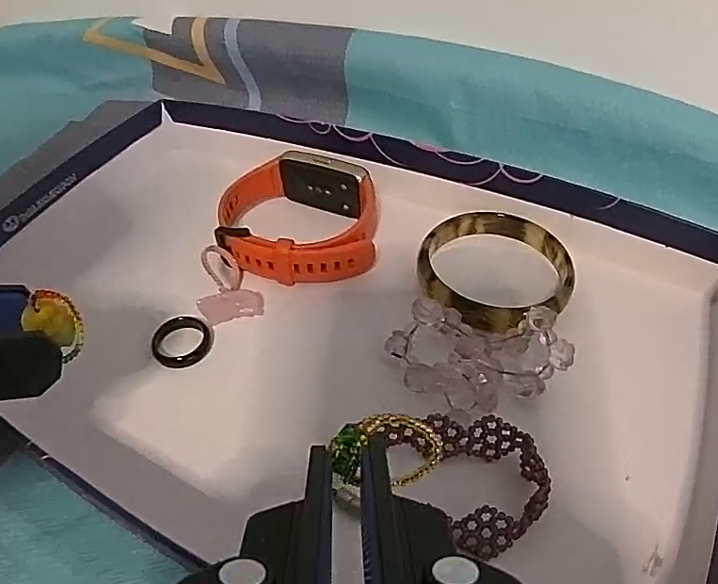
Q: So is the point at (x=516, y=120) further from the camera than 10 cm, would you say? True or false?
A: True
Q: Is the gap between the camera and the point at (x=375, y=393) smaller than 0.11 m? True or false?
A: False
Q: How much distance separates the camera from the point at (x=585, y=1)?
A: 25.3 cm
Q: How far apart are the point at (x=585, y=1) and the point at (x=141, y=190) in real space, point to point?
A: 24.8 cm
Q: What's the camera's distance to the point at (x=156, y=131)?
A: 29.7 cm
